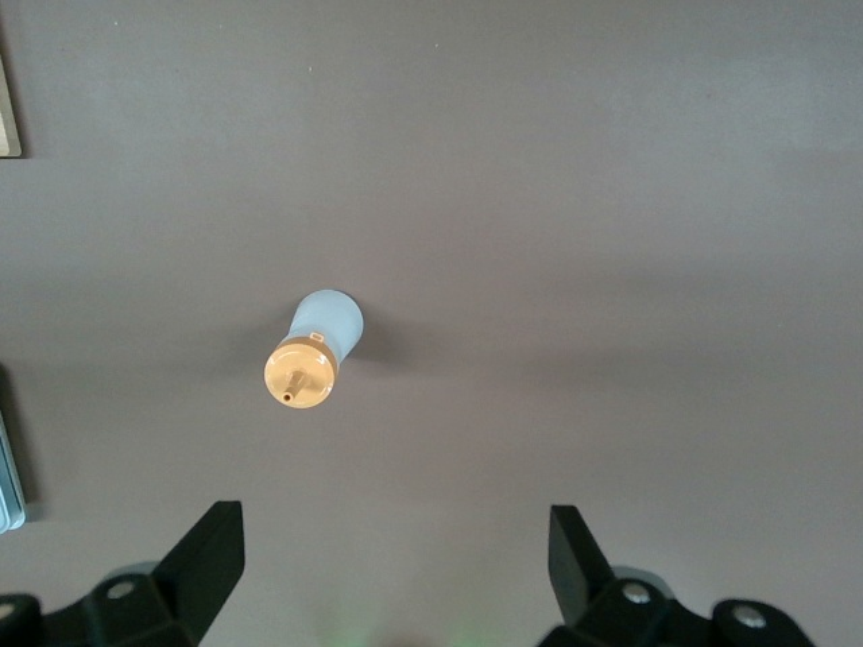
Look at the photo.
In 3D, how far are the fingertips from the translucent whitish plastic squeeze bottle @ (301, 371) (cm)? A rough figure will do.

Roughly 25 centimeters.

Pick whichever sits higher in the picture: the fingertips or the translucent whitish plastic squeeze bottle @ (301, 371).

The translucent whitish plastic squeeze bottle @ (301, 371).

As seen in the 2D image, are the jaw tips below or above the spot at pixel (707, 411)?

Below.

